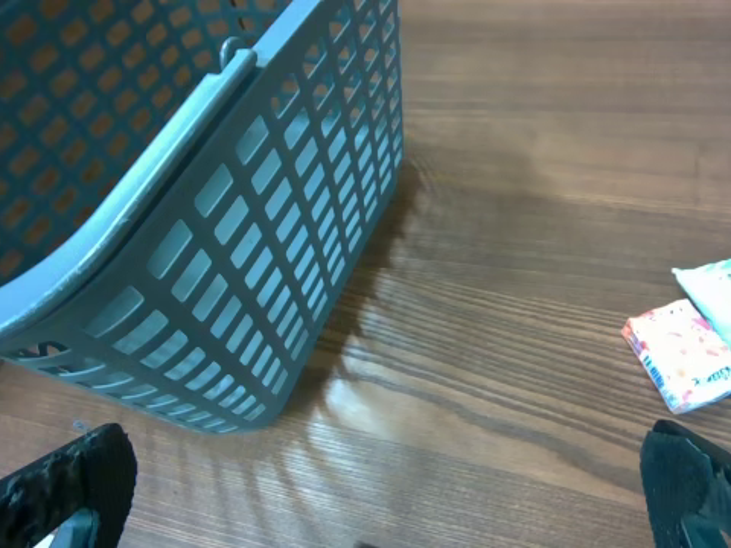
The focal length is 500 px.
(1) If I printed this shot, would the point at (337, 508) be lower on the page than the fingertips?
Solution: Yes
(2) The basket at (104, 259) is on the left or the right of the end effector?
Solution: left
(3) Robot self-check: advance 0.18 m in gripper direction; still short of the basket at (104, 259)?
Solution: No
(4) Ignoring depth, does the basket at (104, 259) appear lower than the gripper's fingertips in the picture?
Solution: No
